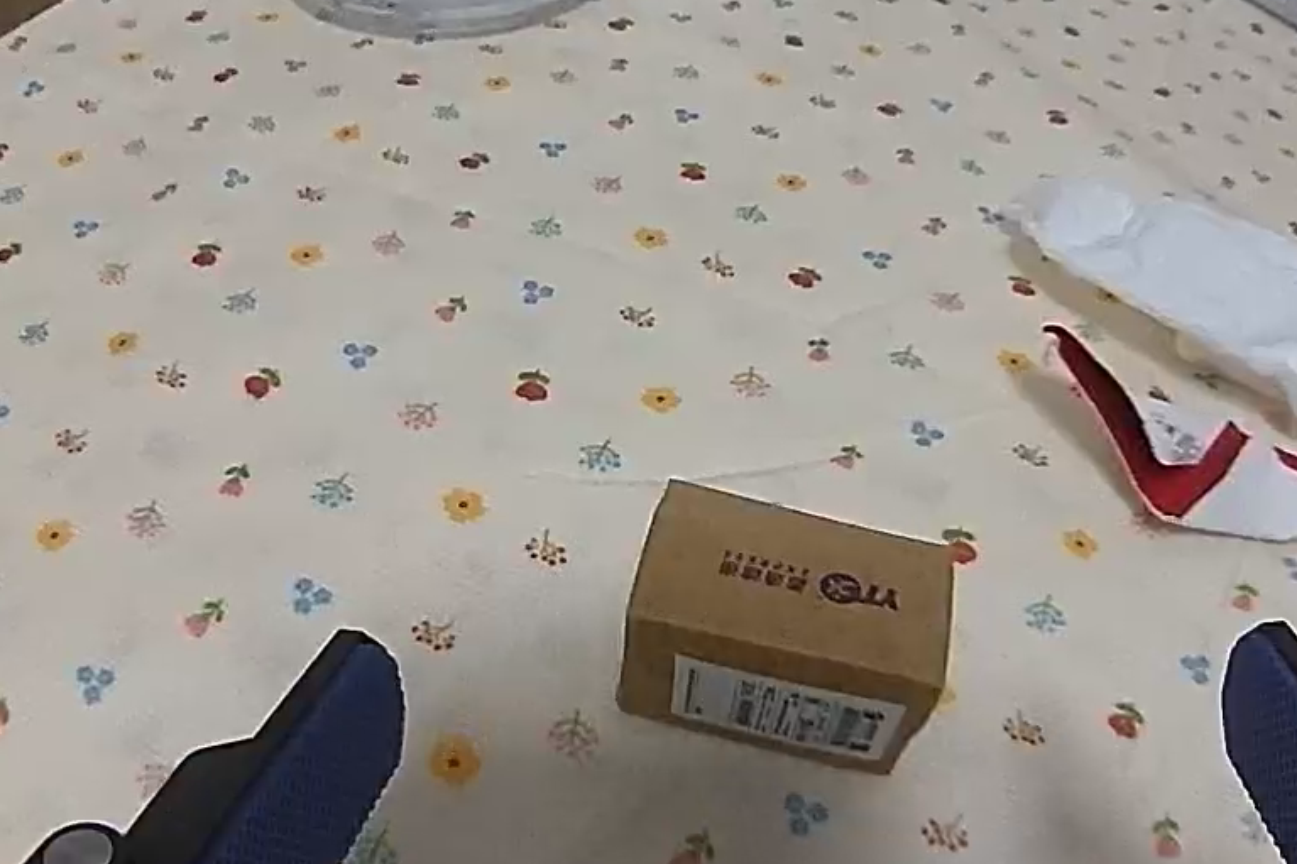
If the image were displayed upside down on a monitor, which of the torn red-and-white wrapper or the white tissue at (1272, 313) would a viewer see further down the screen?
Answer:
the white tissue
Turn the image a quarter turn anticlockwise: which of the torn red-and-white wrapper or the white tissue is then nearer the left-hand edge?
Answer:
the white tissue
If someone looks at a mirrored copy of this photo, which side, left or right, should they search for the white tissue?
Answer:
left
